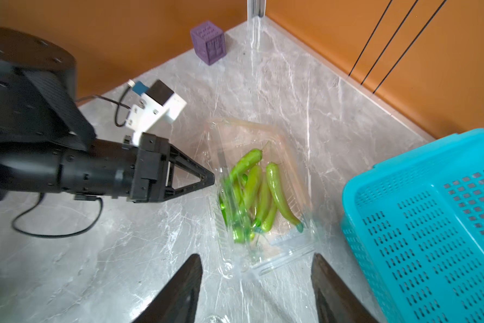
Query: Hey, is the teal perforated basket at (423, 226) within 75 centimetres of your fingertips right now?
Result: yes
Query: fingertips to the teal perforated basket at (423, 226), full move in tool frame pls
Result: right by 27.2 centimetres, then down by 13.5 centimetres, then forward by 16.1 centimetres
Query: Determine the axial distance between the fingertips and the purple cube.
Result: 41.4 centimetres
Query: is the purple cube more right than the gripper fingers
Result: no
